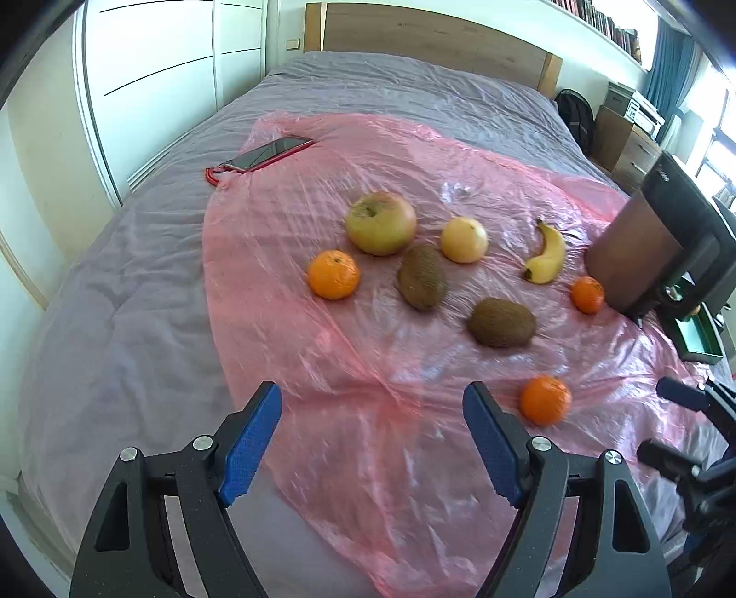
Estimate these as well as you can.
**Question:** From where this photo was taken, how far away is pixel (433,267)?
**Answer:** It's about 249 millimeters away.

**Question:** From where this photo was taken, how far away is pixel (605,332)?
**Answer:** It's about 243 millimeters away.

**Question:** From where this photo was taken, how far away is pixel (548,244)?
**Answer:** It's about 308 millimeters away.

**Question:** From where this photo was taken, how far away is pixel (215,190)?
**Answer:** It's about 312 millimeters away.

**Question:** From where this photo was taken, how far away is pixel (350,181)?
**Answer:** It's about 338 millimeters away.

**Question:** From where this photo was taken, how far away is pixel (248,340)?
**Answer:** It's about 199 millimeters away.

